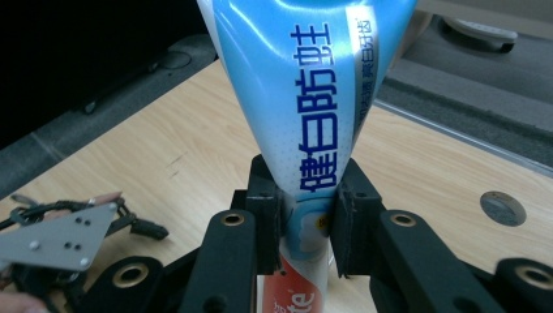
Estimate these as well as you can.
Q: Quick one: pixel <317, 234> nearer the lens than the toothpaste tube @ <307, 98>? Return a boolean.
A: false
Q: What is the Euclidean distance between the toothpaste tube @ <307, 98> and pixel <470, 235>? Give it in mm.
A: about 363 mm
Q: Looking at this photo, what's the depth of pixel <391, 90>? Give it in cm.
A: about 148.7 cm
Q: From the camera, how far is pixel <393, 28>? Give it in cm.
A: about 6.6 cm
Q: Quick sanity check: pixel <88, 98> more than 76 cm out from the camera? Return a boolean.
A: true
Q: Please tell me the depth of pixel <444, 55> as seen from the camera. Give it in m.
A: about 1.625 m
